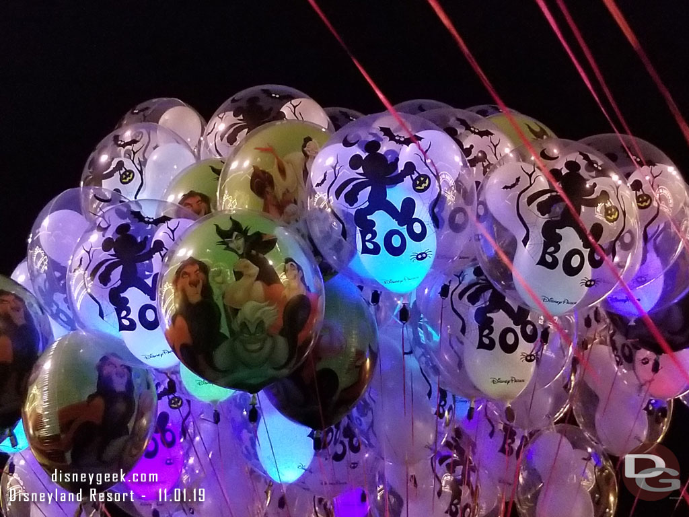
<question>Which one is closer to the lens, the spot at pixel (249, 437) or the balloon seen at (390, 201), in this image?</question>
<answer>The balloon seen at (390, 201) sits closer.</answer>
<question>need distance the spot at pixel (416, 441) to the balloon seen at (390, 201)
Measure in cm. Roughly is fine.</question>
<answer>Somewhere around 69 centimeters.</answer>
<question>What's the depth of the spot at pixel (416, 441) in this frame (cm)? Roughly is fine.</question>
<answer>Close to 256 centimeters.</answer>
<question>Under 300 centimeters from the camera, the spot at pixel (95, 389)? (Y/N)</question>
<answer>Y</answer>
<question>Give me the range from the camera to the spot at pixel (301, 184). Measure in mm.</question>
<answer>Maybe 2408 millimeters.</answer>
